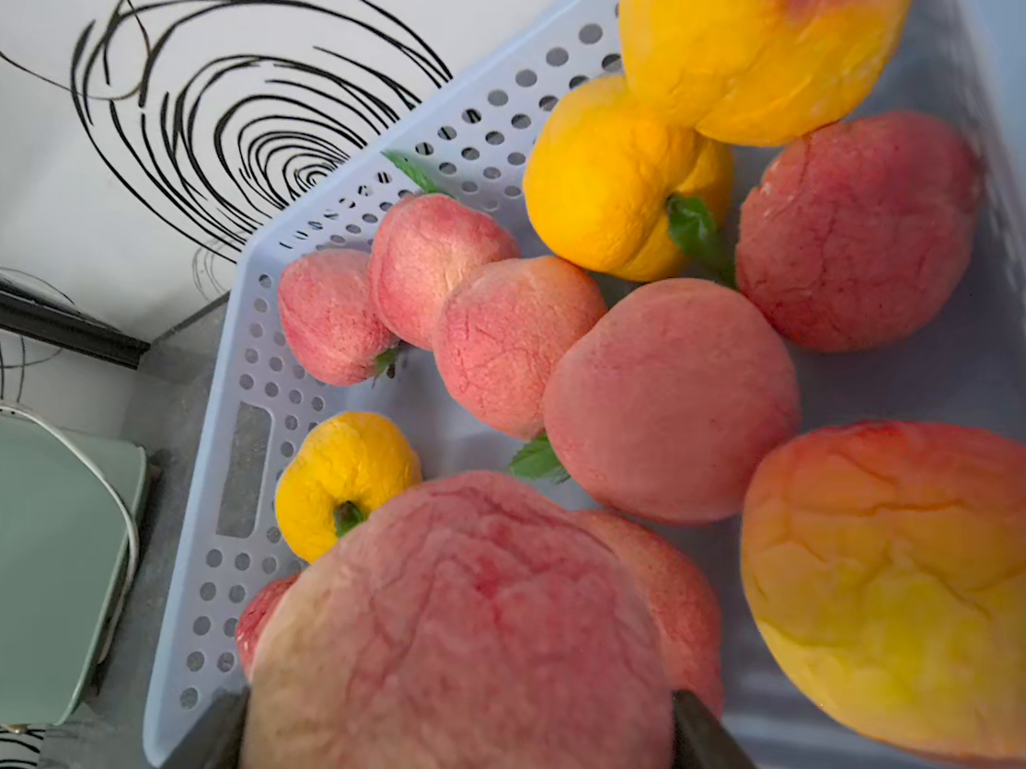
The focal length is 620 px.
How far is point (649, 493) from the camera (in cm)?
17.4
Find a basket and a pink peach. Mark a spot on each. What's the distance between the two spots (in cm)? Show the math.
Basket: at (317, 201), depth ≈ 32.3 cm
Pink peach: at (450, 587), depth ≈ 8.4 cm
Difference across the image ≈ 13.1 cm
Depth difference = 32.3 - 8.4 = 23.9 cm
Total distance = √(difference across the image² + depth difference²) = √(13.1² + 23.9²) = 27.3 cm
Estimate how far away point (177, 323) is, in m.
0.733
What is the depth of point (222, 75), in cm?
41.4
